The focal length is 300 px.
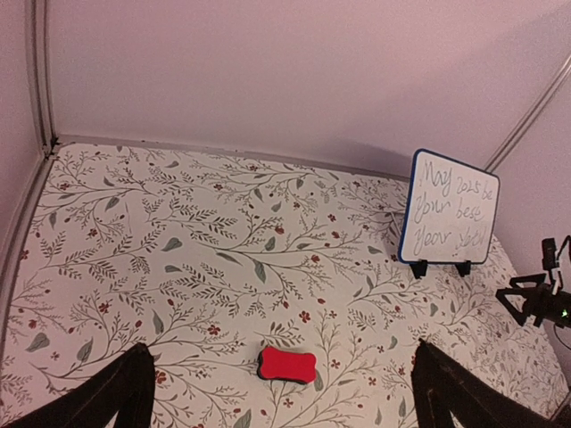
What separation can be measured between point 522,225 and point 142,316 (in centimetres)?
99.6

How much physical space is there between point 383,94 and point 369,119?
0.214 ft

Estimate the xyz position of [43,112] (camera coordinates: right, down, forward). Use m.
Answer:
(-0.423, -0.172, 0.405)

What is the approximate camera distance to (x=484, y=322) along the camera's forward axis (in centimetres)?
51.6

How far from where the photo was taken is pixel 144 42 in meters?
0.396

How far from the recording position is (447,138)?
0.713 metres

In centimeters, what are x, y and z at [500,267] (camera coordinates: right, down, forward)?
(58.9, 15.7, 67.2)

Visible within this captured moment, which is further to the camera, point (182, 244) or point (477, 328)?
point (477, 328)

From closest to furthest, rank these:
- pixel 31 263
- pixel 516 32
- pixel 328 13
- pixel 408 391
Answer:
pixel 31 263
pixel 408 391
pixel 328 13
pixel 516 32

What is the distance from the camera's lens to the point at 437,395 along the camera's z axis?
0.246 ft

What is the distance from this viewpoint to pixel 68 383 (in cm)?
23.6

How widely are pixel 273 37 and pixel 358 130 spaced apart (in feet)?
0.931

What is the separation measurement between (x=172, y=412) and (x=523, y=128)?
1082 mm

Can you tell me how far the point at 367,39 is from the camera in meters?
0.474

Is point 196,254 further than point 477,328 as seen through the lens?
No

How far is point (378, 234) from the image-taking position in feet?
1.882

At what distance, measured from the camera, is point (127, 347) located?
0.293 meters

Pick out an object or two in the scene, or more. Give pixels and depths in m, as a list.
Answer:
- eraser (287, 365): 0.330 m
